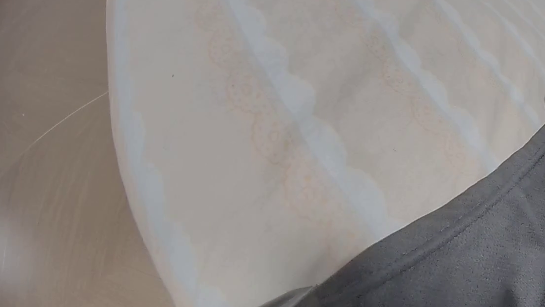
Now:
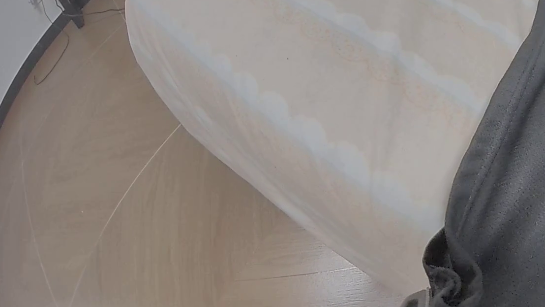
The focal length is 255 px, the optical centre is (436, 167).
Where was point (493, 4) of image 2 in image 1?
[471, 86]
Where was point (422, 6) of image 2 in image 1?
[375, 61]
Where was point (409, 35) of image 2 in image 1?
[334, 96]
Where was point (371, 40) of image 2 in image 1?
[280, 87]
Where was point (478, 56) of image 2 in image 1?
[417, 153]
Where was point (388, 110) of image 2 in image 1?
[250, 201]
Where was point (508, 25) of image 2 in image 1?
[477, 120]
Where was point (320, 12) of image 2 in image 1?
[245, 26]
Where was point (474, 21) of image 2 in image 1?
[435, 102]
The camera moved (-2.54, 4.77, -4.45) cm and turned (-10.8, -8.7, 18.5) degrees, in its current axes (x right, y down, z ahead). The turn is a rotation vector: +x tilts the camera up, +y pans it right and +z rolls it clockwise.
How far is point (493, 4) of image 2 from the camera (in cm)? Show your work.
Match in image 1: (471, 86)
Lens distortion: too large to triangulate
Estimated depth ≈ 19.5 cm
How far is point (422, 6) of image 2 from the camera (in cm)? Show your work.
Match in image 1: (375, 61)
Lens distortion: too large to triangulate
Estimated depth ≈ 17.4 cm
